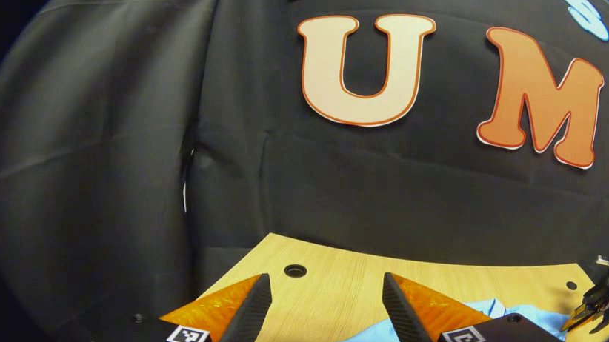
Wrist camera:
depth of the worktop @ (328,275)
Report lengths in inches. A rough figure will do.
It's about 20 inches away.
Estimate the distance between the camera and the point at (222,250). Report lengths in inches. A rough figure will do.
It's about 27 inches away.
How far does the point at (280,62) lie from the point of view of this shot, in inches? A rough figure will do.
23 inches or so.
Tell me the distance from the viewpoint to the point at (373,102). Report lengths in inches. A rough figure will do.
That's 19 inches.
How far is the worktop @ (328,275) away from the point at (222,250), in inches? A rough figure will do.
Straight line: 14 inches.
Which sits in front relative to the camera, the point at (487,95) or the point at (297,152)?
The point at (487,95).
Is the point at (432,37) located more distant from the camera compared to the point at (378,230)? Write 1 for yes and 0 for no.
0
Find the real distance, not the image one, between the point at (432,37) and the point at (378,230). Report lengths in inches. A rough figure will do.
22 inches or so.
